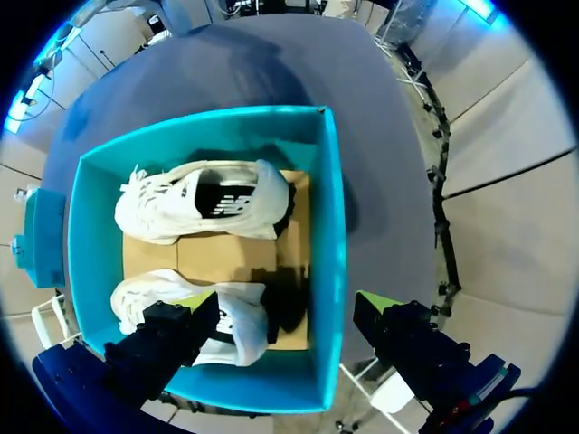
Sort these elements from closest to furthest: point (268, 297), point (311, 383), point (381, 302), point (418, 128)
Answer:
point (381, 302) < point (311, 383) < point (268, 297) < point (418, 128)

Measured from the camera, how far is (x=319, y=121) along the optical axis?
0.165m

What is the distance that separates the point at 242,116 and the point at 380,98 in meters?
0.335

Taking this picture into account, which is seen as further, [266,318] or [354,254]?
[354,254]

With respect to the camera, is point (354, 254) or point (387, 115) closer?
point (354, 254)

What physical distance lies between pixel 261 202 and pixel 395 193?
0.800 feet

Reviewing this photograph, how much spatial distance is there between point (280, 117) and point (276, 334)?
276 millimetres

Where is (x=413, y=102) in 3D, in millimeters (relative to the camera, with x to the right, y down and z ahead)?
(1116, -1054, 1176)

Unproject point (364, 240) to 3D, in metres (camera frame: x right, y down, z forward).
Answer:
(0.118, 0.030, 0.280)

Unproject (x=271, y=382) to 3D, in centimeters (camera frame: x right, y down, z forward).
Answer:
(-1.9, 19.3, 16.8)

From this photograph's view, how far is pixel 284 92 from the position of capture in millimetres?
311

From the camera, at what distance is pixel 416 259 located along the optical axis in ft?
0.909

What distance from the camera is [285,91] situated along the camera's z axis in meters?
0.311

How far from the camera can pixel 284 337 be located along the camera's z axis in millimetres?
255

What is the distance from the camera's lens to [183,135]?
0.174 metres

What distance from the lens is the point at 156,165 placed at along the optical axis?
239 mm

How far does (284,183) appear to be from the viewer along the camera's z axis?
18.6cm

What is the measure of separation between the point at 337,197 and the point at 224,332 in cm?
21.4

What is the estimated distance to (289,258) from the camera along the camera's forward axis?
0.888 ft

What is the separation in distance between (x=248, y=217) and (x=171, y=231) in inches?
4.08

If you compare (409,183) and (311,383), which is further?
(409,183)

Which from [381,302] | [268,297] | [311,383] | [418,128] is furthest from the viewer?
[418,128]

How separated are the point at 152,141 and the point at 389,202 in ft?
1.172
